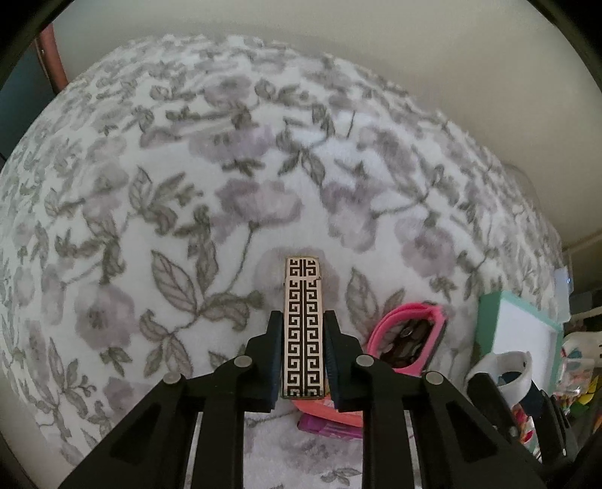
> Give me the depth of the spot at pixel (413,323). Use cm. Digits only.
16.3
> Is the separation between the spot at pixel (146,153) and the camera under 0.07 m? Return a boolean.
False
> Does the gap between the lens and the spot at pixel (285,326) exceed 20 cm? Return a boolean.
False
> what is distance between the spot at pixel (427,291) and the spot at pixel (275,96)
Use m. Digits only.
0.267
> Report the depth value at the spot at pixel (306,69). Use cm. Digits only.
25.2
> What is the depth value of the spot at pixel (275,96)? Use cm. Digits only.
22.3
